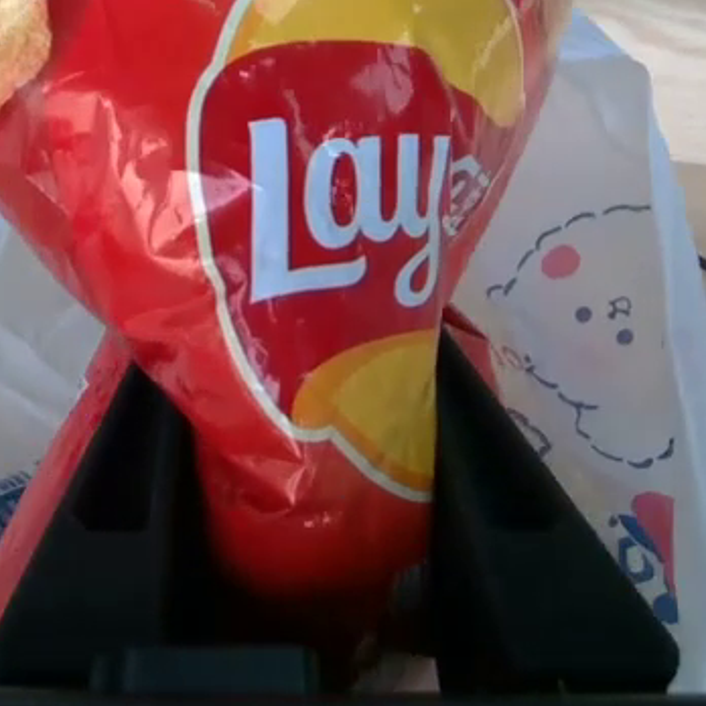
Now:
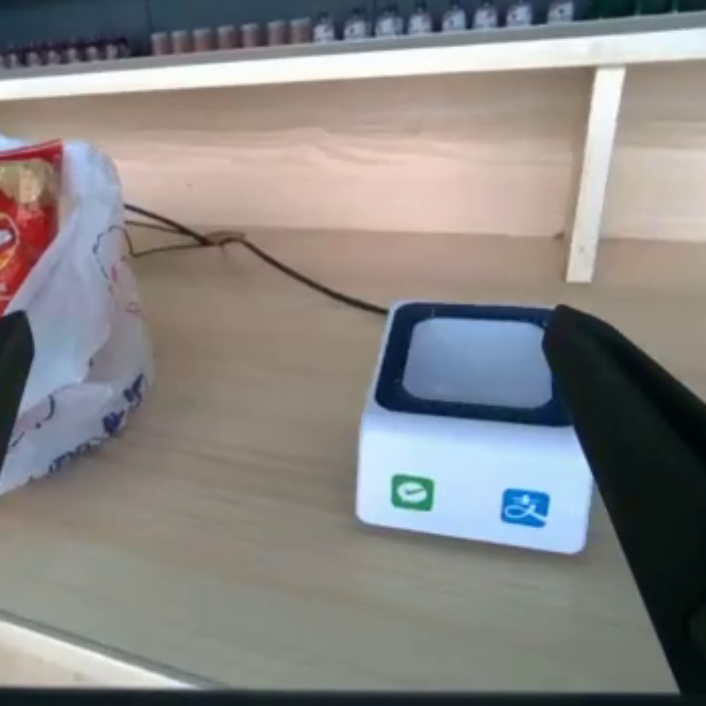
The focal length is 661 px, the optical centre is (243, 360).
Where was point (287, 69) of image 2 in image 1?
out of view
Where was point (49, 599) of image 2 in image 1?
out of view
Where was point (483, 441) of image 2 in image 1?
out of view
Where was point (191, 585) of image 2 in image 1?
out of view
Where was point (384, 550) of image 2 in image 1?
out of view
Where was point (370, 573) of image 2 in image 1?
out of view
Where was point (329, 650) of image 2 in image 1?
out of view
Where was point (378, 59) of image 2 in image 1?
out of view
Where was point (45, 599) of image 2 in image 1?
out of view
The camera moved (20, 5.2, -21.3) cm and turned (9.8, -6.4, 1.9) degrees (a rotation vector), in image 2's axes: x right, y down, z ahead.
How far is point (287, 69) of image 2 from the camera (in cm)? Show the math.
Match in image 1: out of view, so can't triangulate
Depth by eye ~ 50.0 cm
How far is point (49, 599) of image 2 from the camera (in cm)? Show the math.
Match in image 1: out of view, so can't triangulate
Depth by eye ~ 27.3 cm
